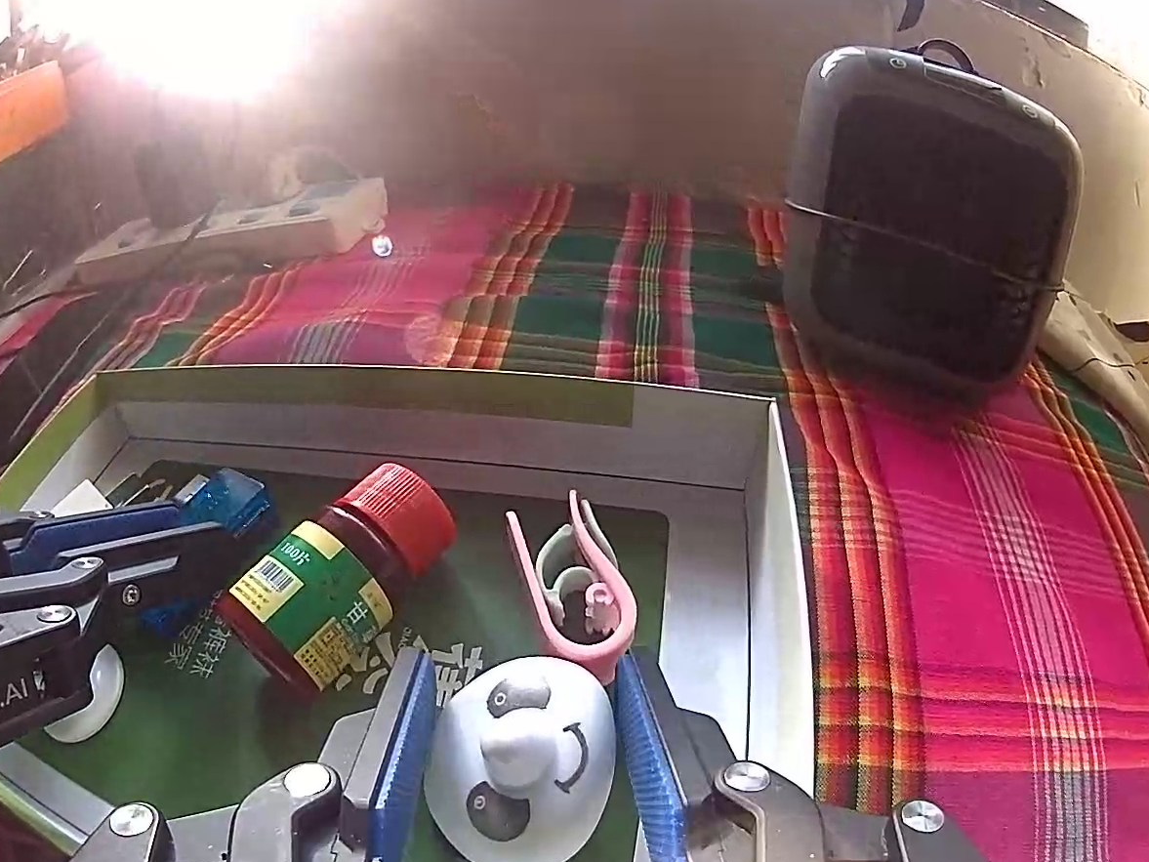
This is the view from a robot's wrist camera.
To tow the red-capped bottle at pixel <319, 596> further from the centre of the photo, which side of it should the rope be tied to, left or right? left
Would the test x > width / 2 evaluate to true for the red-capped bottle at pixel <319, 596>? no
